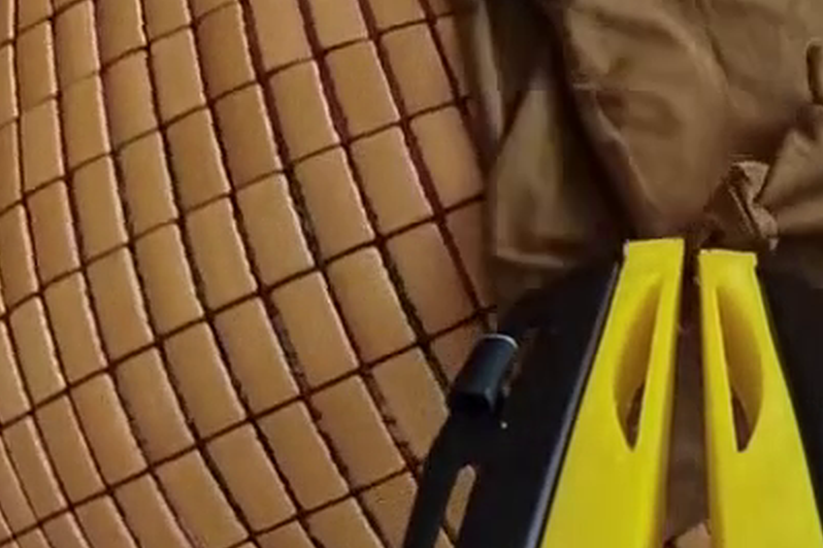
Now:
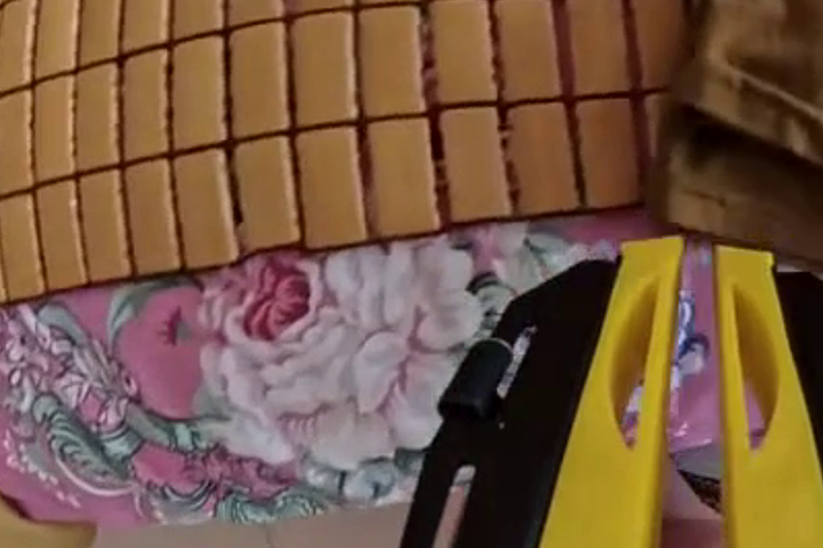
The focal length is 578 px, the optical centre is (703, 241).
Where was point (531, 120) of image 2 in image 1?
hidden
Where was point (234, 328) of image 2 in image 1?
out of view
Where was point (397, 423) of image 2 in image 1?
out of view
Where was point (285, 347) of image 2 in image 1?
out of view
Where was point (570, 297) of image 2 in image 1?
on the gripper
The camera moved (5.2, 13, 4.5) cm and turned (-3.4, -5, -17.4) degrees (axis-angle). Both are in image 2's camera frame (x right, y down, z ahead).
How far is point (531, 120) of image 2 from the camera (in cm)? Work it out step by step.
In image 1: hidden, so can't triangulate
Depth ≈ 16.6 cm
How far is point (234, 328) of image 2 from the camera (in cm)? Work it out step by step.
In image 1: out of view, so can't triangulate
Depth ≈ 13.7 cm
